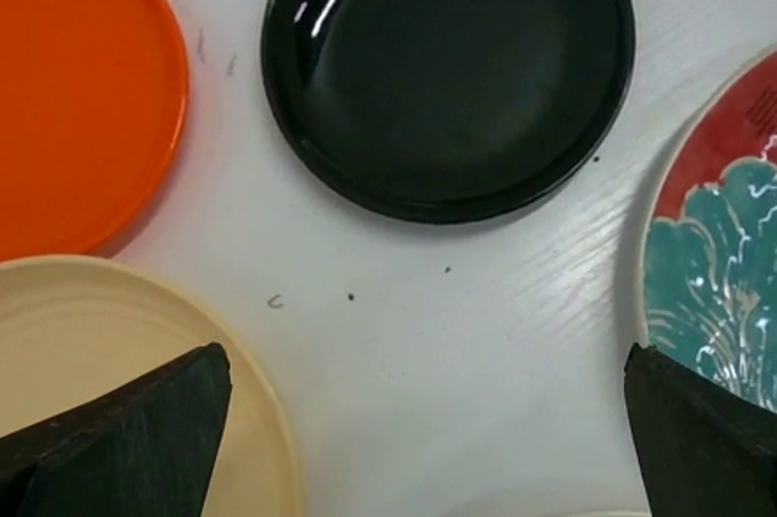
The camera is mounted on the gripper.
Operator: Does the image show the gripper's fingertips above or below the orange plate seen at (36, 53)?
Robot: Below
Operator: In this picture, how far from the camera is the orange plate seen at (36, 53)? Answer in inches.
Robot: 11.9 inches
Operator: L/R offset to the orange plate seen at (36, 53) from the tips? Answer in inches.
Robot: Left: 7.0 inches
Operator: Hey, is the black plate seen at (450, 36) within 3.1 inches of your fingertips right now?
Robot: No
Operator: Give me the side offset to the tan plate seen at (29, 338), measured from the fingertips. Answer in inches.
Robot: Left: 6.7 inches
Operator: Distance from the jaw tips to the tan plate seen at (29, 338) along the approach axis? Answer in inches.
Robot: 3.3 inches
